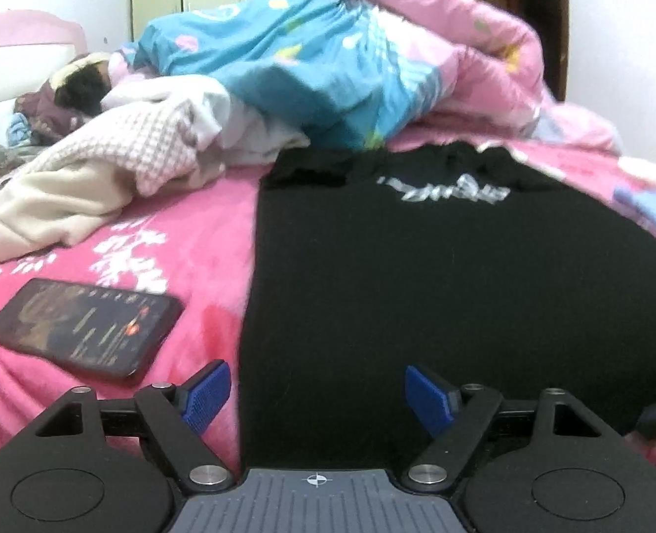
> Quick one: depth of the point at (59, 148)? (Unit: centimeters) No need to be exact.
Close to 32cm.
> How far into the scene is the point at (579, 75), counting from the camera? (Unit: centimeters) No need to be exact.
Looks like 158cm.
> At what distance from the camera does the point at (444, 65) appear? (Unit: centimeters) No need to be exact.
The camera is 62cm from the point at (444, 65).
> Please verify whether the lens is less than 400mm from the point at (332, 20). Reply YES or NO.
NO
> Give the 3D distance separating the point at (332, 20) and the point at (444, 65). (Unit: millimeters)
Around 339mm.
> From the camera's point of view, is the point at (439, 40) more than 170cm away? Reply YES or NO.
NO
